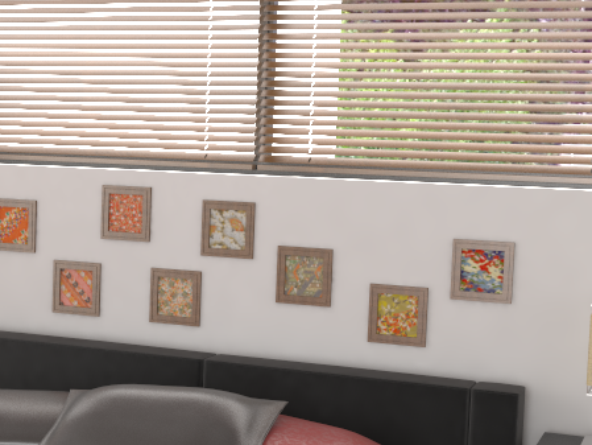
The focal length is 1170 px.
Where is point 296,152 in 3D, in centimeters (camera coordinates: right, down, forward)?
(0, -26, 435)

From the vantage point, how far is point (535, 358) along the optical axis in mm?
3825

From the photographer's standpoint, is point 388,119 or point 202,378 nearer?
point 202,378

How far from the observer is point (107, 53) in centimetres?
461

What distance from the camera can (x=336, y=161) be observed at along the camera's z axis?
431 centimetres

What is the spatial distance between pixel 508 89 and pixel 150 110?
1.38 m

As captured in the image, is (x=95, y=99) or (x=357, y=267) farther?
(x=95, y=99)

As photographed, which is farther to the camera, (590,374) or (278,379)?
(278,379)

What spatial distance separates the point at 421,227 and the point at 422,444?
0.71 metres

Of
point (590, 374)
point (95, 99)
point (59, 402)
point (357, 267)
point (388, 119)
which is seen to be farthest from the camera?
point (95, 99)

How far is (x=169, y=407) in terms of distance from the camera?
3.48 metres

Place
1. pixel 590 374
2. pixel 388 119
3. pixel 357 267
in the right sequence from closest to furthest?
1. pixel 590 374
2. pixel 357 267
3. pixel 388 119

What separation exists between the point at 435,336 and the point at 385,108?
890mm

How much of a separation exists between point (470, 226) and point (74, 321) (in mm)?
1541

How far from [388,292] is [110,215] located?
1092 millimetres

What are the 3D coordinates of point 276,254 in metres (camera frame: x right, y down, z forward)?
(-0.07, 0.11, 4.11)

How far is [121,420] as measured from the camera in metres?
3.47

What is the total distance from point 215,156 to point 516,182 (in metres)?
1.14

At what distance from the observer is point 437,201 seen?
3.91 meters

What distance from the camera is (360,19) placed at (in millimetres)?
4247

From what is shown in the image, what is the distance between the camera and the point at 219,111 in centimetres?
445

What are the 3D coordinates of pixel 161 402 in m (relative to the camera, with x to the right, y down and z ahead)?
(-0.41, 0.54, 3.51)

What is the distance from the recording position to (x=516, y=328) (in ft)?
12.6
